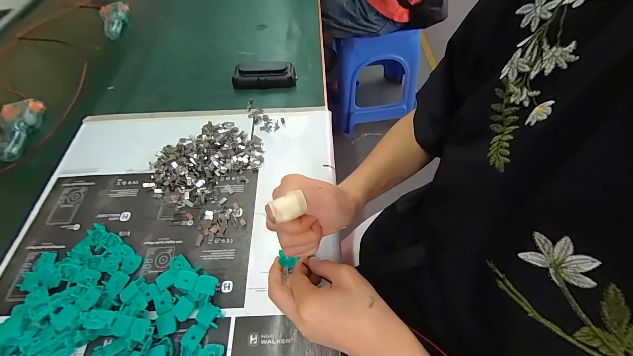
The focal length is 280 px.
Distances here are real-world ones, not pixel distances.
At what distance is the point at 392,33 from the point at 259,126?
0.820 meters

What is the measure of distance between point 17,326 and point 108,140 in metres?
0.287

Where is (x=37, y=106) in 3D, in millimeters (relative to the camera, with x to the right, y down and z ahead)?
(-491, -125, 488)

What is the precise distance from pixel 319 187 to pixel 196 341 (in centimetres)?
20.0

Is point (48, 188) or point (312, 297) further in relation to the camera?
point (48, 188)

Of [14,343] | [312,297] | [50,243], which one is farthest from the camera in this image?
[50,243]

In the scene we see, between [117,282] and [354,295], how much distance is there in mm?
259

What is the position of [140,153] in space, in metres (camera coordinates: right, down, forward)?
(-0.301, -0.042, 0.476)

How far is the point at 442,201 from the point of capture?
0.285 metres

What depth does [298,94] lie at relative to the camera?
48.4 centimetres

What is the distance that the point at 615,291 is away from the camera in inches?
6.47

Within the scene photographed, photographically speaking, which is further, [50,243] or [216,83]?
[216,83]

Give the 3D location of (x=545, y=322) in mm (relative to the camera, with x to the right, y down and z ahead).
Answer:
(160, 101, 195)

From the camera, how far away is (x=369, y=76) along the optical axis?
60.03 inches

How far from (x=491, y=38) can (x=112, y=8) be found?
0.803m

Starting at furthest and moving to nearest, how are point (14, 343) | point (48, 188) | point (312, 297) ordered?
point (48, 188) → point (14, 343) → point (312, 297)

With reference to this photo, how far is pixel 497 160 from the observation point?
0.719ft

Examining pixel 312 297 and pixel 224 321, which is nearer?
pixel 312 297

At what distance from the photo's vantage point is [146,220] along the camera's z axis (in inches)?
14.01

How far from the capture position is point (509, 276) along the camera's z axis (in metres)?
0.223

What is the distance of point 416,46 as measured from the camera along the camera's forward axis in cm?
105.9

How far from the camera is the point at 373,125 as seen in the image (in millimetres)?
1294

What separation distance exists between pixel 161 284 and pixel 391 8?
3.203 ft
